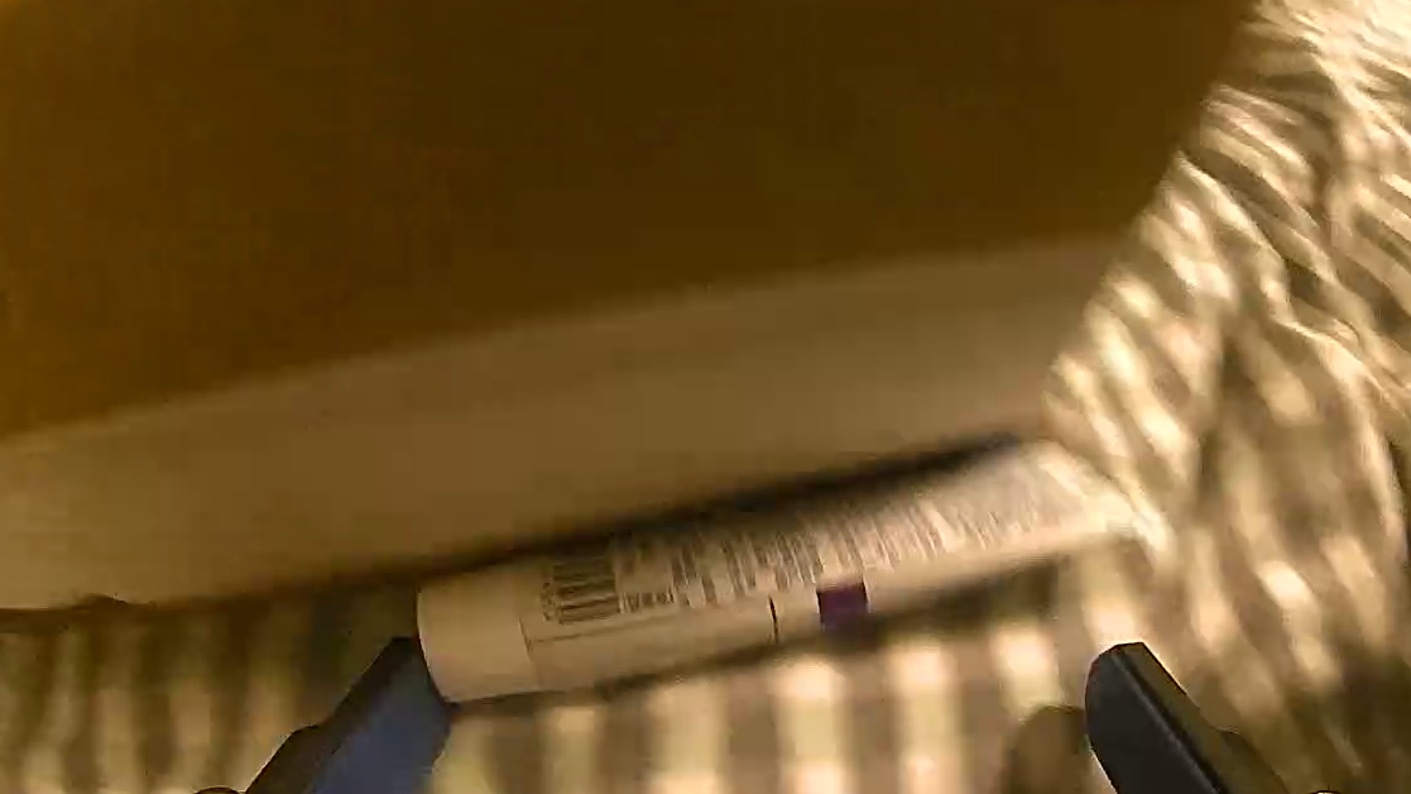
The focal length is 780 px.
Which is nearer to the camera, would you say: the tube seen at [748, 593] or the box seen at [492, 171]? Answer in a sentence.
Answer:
Between the tube seen at [748, 593] and the box seen at [492, 171], the lens is nearest to the box.
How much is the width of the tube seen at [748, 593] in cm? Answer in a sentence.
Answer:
Side to side, the width of the tube seen at [748, 593] is about 1.9 centimeters.
